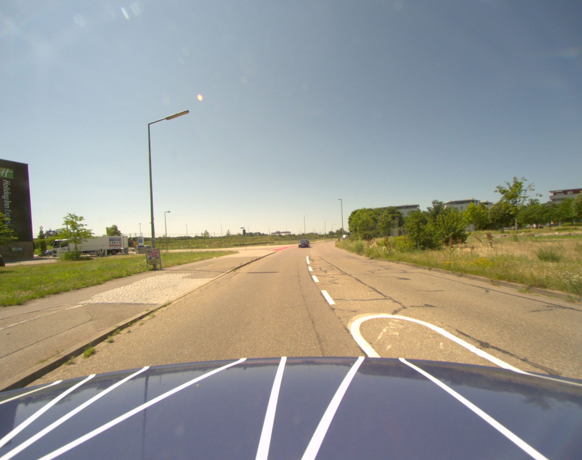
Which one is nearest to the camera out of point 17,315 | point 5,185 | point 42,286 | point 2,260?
point 17,315

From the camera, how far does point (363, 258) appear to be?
18.2 meters

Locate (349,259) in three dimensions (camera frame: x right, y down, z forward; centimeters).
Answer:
(462, 233, 1818)

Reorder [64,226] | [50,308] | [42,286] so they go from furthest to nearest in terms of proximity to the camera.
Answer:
[64,226] → [42,286] → [50,308]

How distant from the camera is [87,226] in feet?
90.9

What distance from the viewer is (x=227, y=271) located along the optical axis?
1199 centimetres

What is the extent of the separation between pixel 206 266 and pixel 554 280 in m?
14.8

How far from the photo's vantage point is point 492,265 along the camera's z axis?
29.4ft

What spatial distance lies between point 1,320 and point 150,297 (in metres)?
2.93

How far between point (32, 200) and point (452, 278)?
2330 inches

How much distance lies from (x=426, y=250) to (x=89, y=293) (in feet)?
56.7

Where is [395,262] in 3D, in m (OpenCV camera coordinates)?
(6.14, 1.92, 13.64)

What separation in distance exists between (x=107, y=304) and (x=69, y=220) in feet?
99.9

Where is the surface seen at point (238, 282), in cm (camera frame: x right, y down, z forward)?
(-214, 213, 916)

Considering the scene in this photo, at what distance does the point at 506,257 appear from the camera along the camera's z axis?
1049 cm

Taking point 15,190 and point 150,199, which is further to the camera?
point 15,190

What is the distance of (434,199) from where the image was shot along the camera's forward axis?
2371 inches

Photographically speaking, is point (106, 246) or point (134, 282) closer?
point (134, 282)

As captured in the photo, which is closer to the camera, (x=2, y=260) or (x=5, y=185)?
(x=2, y=260)

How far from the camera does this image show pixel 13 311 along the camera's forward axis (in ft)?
18.0

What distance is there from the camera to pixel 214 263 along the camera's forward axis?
16.3 m

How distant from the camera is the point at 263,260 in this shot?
1853 cm

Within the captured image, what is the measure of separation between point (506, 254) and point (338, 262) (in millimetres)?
8447
